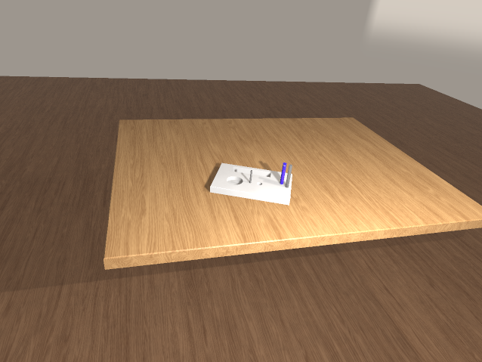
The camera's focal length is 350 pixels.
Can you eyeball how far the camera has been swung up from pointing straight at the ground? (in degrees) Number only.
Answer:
60
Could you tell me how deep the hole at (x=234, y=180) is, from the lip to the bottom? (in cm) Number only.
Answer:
1.1
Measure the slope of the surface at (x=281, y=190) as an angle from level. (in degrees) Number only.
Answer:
1
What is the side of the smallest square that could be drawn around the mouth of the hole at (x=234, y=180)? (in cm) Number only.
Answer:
4.3
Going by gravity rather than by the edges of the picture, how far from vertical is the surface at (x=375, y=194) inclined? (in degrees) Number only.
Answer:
90
